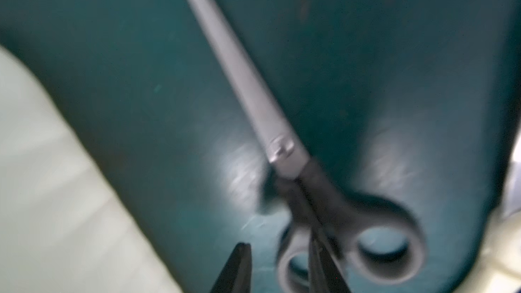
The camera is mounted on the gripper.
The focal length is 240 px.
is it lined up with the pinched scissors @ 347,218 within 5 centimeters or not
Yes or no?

yes

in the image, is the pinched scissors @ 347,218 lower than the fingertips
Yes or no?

no

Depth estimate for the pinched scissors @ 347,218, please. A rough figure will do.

approx. 10 centimeters

